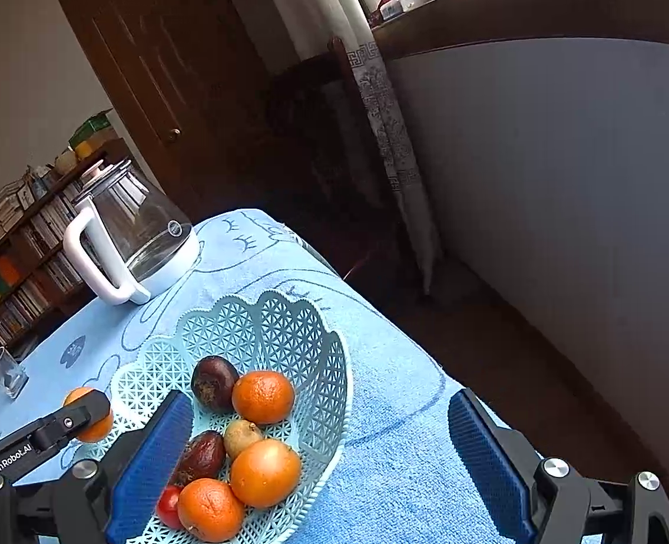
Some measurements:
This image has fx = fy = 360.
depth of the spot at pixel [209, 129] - 66.4 inches
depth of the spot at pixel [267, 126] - 68.7 inches
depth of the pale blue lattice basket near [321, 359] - 8.4 inches
